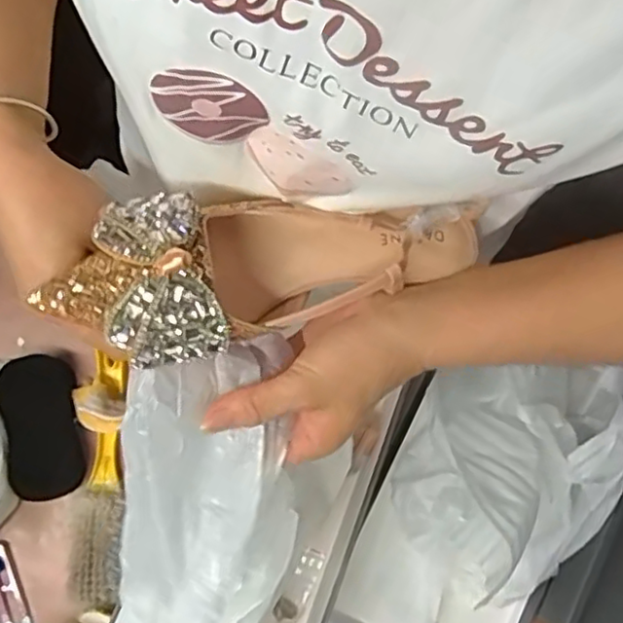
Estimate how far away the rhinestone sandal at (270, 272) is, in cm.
35.5
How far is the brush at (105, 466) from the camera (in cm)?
58.4
